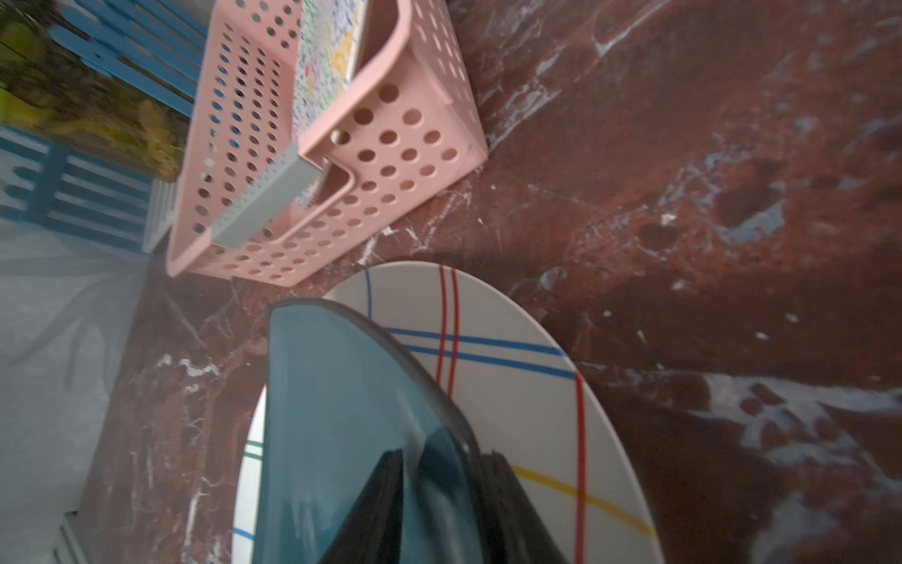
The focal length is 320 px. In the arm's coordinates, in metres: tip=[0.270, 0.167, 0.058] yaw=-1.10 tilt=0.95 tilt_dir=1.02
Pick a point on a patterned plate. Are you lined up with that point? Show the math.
Patterned plate: pixel (490, 355)
Going straight down, the gripper lands at: (457, 467)
Gap right in the image ~ -0.010 m (measured parallel to the ground, though from here the point appears right of the landing spot)
Gap up in the image ~ 0.035 m
Image right, in the arm's axes = (cos(yaw), sin(yaw)) = (cos(-1.10), sin(-1.10)) = (0.454, -0.891)
Image up, in the arm's axes = (-sin(yaw), cos(yaw)) = (0.891, 0.454)
Move = gap right * image right + gap up * image up = -0.010 * (0.454, -0.891) + 0.035 * (0.891, 0.454) = (0.027, 0.025) m
Target = tip + move = (0.270, 0.167) + (0.027, 0.025) = (0.297, 0.192) m
Distance to move = sqrt(0.027**2 + 0.025**2) = 0.037 m
Lined up (within 0.02 m)? 0.037 >= 0.02, so no
